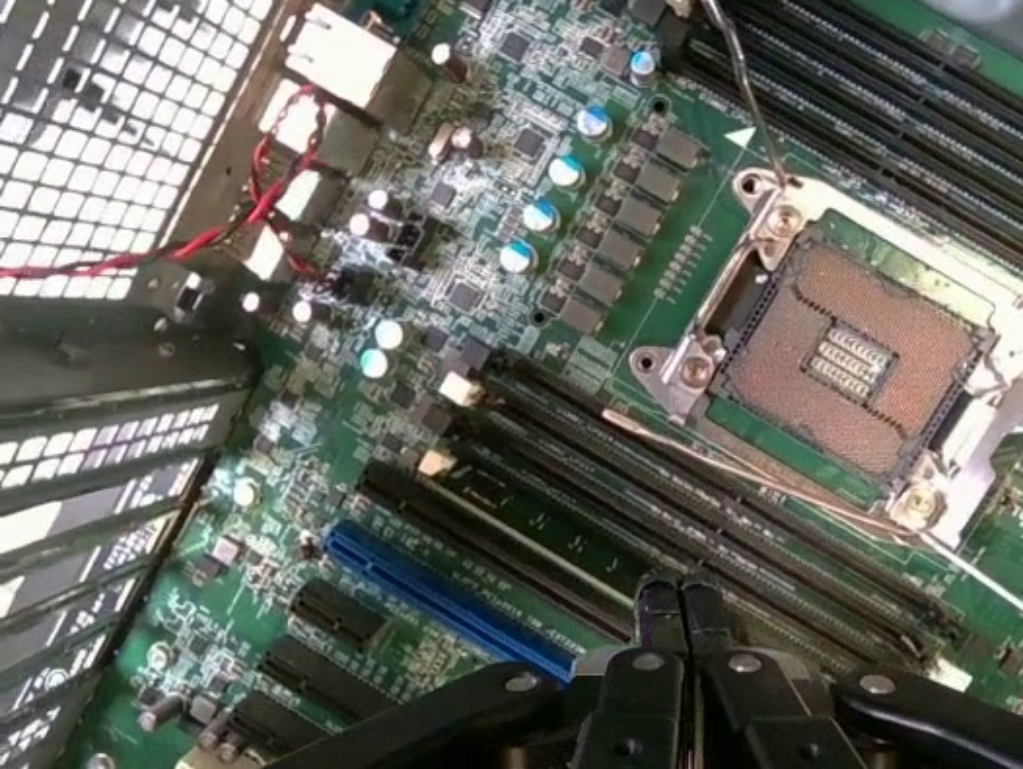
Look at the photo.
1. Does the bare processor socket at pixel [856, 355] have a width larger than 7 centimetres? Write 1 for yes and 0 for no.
0
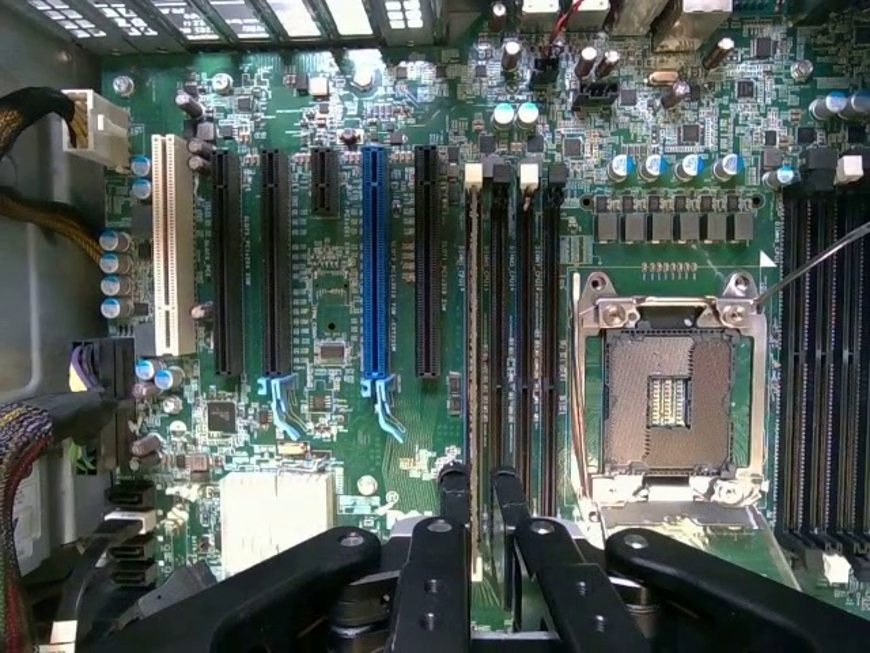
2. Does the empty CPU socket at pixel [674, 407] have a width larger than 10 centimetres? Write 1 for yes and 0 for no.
0
